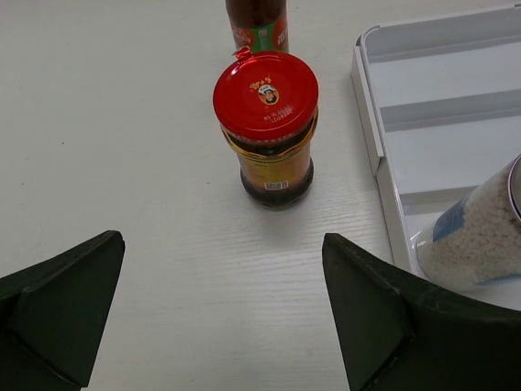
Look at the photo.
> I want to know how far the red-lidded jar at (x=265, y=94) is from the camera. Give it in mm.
220 mm.
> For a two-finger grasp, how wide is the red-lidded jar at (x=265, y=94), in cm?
6.0 cm.
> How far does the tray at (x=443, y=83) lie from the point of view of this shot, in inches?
13.4 in.
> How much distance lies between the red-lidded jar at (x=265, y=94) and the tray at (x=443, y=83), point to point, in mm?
223 mm.
